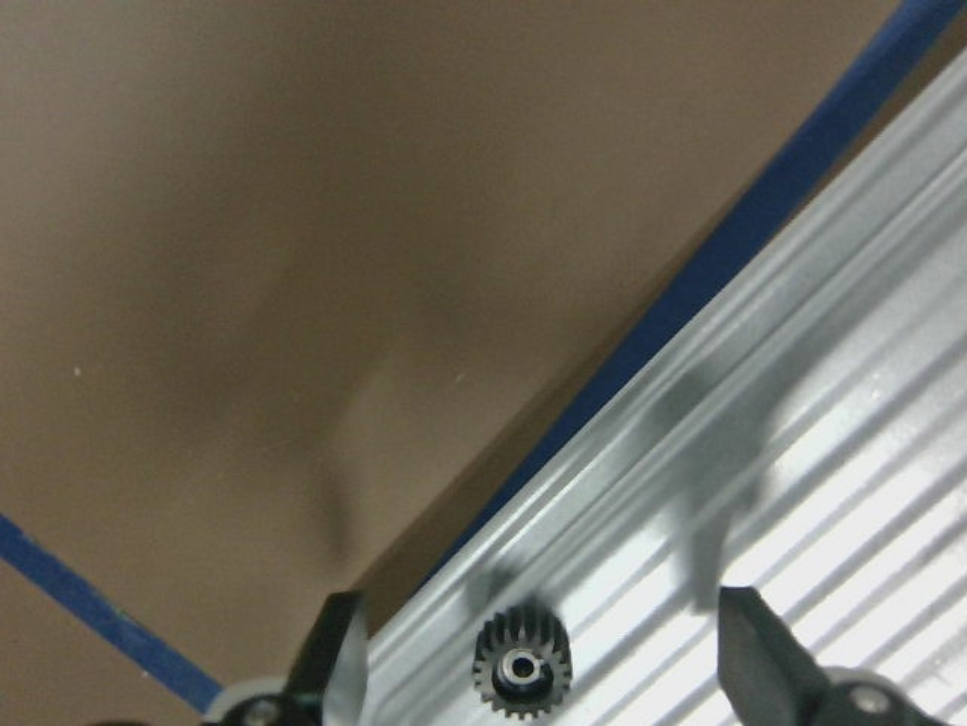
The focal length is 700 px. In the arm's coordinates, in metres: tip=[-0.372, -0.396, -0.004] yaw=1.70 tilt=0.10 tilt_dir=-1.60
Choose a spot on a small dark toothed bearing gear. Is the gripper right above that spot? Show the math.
Small dark toothed bearing gear: pixel (522, 661)
Spot straight below the gripper: (538, 616)
Gap right in the picture ≈ -0.004 m
Gap up in the picture ≈ -0.008 m
Picture right, in the arm's axes = (cos(yaw), sin(yaw)) = (cos(1.70), sin(1.70)) = (-0.129, 0.992)
Picture up, in the arm's axes = (-sin(yaw), cos(yaw)) = (-0.992, -0.129)
Move = gap right · picture right + gap up · picture up = -0.004 · (-0.129, 0.992) + (-0.008) · (-0.992, -0.129) = (0.008, -0.003) m
Goal = tip + move = (-0.372, -0.396) + (0.008, -0.003) = (-0.364, -0.399) m
Distance to move = √(0.008² + (-0.003)²) = 0.009 m
Lined up (within 0.02 m)? 0.009 < 0.02, so yes
